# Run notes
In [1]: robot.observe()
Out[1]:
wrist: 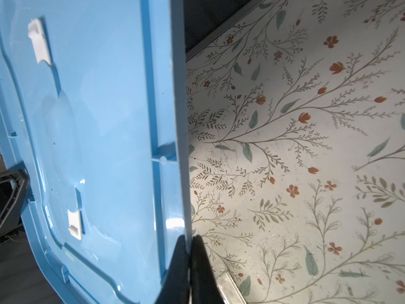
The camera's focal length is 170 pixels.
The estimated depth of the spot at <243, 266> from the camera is 29.9 centimetres.
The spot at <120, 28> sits 7.9 centimetres from the camera.
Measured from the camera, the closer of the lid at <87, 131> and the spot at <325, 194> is the lid at <87, 131>.
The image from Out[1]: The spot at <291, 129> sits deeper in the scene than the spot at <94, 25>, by 19.0 centimetres.
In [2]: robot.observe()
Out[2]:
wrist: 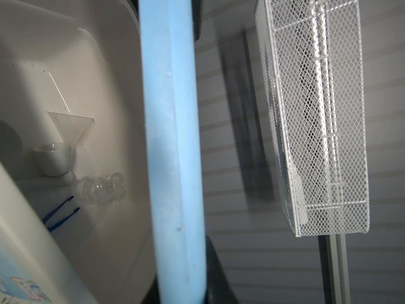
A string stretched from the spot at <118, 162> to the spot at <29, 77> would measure 17.7 centimetres.
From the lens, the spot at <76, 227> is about 27.3 centimetres away.
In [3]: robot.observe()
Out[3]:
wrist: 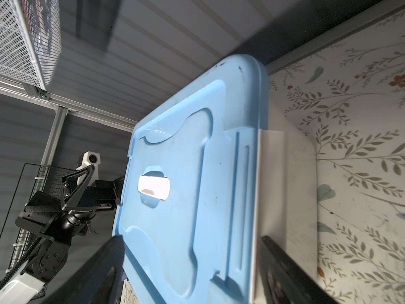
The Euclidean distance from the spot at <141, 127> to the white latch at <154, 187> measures 14.1 centimetres.
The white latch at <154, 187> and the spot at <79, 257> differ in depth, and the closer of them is the white latch at <154, 187>.
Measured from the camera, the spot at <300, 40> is 31.4 centimetres away.
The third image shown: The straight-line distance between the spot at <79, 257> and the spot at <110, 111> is 58.0 centimetres.
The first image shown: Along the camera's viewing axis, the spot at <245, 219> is 30.3 centimetres out.
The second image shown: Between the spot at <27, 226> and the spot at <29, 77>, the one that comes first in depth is the spot at <27, 226>.
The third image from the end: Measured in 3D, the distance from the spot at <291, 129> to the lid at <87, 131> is 27.3 centimetres.
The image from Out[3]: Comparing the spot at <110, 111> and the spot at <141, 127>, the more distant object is the spot at <110, 111>.
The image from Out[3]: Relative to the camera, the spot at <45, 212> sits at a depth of 34.7 centimetres.
